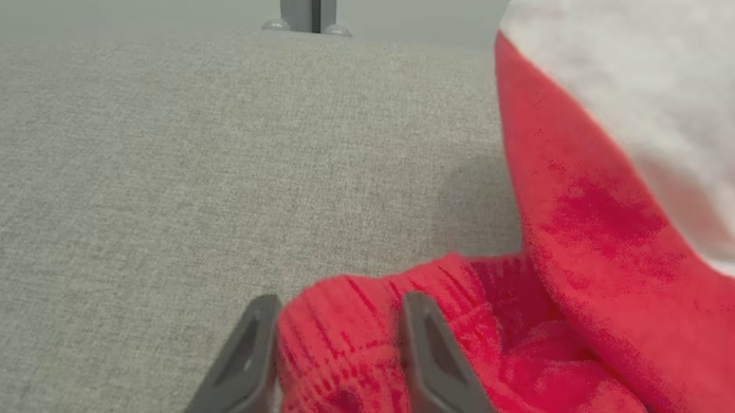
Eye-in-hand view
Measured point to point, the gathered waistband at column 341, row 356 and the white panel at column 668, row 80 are 7.9 centimetres apart.
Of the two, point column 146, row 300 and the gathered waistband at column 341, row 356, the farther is point column 146, row 300.
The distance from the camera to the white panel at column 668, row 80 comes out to 10.2 centimetres.
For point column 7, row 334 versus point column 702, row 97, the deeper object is point column 7, row 334.
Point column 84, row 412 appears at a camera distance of 11.3 centimetres.
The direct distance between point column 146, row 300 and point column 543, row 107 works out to 11.2 centimetres.
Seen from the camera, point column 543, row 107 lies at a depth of 11.5 centimetres.
